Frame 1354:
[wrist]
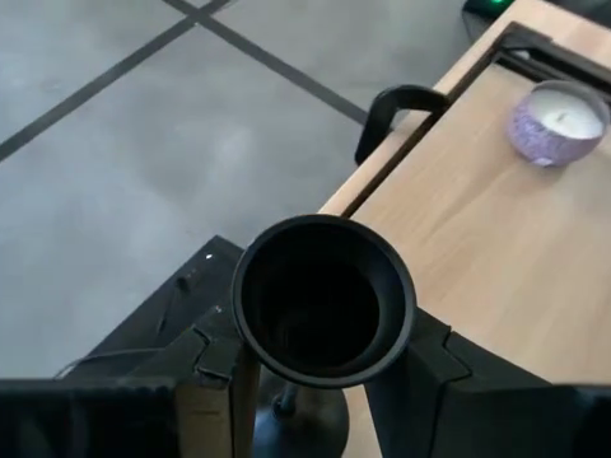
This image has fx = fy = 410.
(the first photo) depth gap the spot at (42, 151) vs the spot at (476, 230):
1184 mm.
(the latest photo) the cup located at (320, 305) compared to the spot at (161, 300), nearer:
The cup located at (320, 305).
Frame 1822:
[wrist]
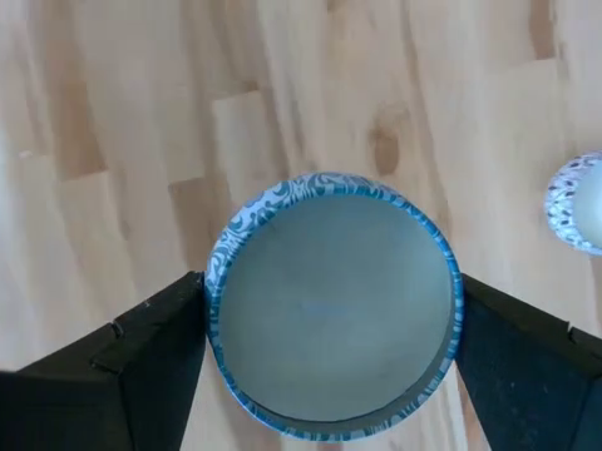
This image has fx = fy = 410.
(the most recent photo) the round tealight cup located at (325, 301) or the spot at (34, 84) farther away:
The spot at (34, 84).
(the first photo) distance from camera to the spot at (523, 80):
379 mm.
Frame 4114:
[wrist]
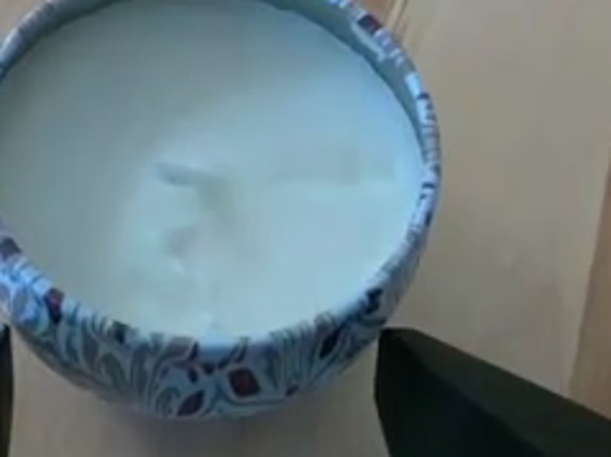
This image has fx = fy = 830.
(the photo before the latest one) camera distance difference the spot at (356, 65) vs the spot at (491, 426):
183 mm.
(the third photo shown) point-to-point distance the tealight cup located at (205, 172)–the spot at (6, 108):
28 mm.
